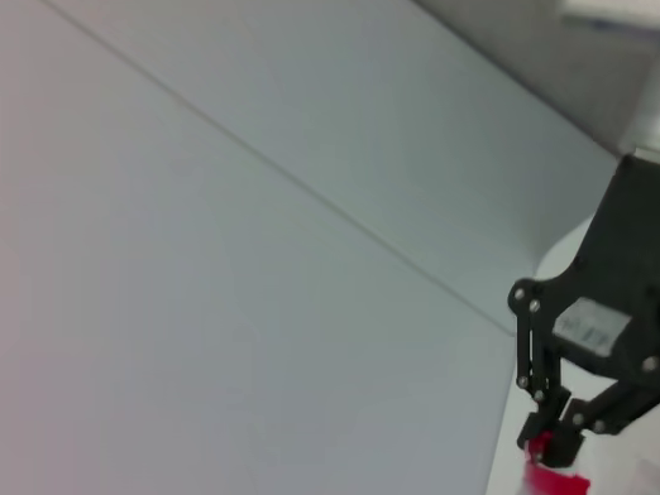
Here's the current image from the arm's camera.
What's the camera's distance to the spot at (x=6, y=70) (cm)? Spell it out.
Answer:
Sixty-four centimetres.
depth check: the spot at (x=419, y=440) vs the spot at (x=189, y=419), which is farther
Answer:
The spot at (x=419, y=440).
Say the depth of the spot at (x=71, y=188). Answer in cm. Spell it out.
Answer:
Sixty-one centimetres.
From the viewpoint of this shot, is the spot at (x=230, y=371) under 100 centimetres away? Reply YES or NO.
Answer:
YES.
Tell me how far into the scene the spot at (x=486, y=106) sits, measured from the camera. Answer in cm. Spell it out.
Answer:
Ninety-seven centimetres.
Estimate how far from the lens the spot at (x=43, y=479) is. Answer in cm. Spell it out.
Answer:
Forty-eight centimetres.
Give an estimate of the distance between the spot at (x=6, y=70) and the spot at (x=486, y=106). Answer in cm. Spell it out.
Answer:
Fifty-seven centimetres.
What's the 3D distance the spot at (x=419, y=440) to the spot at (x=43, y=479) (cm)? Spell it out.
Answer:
Thirty centimetres.
